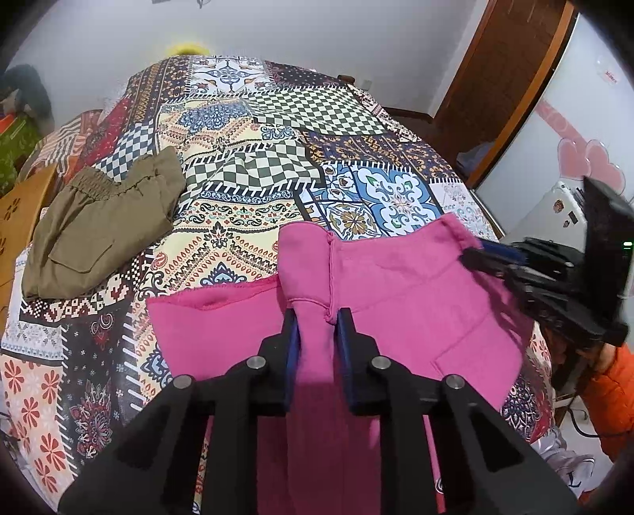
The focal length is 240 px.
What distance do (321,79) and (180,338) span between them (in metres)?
0.629

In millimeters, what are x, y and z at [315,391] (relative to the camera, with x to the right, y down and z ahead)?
(-1, 65, 103)

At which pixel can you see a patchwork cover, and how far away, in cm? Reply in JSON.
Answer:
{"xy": [277, 159], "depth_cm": 28.5}

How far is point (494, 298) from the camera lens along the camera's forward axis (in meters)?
0.186

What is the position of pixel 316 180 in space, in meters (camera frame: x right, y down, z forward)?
(-0.002, -0.089, 0.281)

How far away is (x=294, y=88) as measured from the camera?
465 millimetres

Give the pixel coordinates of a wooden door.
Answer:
[507, 79]

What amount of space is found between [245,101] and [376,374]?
0.497m

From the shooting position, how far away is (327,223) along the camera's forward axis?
0.242 meters

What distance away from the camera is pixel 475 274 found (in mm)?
192

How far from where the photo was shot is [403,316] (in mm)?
157

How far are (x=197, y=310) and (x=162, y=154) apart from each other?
0.281m

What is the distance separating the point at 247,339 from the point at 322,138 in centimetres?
35.7

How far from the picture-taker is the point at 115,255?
0.578 ft

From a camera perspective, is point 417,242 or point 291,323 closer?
point 291,323

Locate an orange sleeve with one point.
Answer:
[610,396]

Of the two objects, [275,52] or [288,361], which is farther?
[275,52]

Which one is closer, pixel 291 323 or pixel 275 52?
pixel 291 323

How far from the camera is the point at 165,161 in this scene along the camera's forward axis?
0.281 metres

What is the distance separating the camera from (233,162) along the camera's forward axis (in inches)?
10.22
